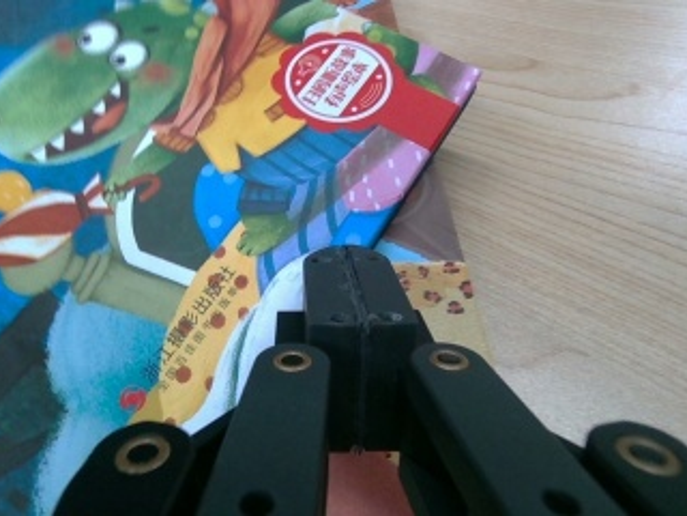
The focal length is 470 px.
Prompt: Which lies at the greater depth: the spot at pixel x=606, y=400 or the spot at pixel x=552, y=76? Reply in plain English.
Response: Of the spot at pixel x=606, y=400 and the spot at pixel x=552, y=76, the one sitting further away is the spot at pixel x=552, y=76.

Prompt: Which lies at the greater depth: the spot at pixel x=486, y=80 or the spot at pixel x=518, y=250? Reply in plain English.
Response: Of the spot at pixel x=486, y=80 and the spot at pixel x=518, y=250, the one sitting further away is the spot at pixel x=486, y=80.

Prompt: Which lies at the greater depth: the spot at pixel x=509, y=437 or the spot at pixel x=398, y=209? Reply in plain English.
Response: Of the spot at pixel x=509, y=437 and the spot at pixel x=398, y=209, the one sitting further away is the spot at pixel x=398, y=209.

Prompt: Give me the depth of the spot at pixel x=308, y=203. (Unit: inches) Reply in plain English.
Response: The range from the camera to the spot at pixel x=308, y=203 is 4.9in.

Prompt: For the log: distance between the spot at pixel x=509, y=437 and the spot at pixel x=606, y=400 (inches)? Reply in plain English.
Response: Going straight from the spot at pixel x=509, y=437 to the spot at pixel x=606, y=400 covers 3.0in.

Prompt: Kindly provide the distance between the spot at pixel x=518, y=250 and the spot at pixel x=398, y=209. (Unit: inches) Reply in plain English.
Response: The vector from the spot at pixel x=518, y=250 to the spot at pixel x=398, y=209 has a length of 1.6in.

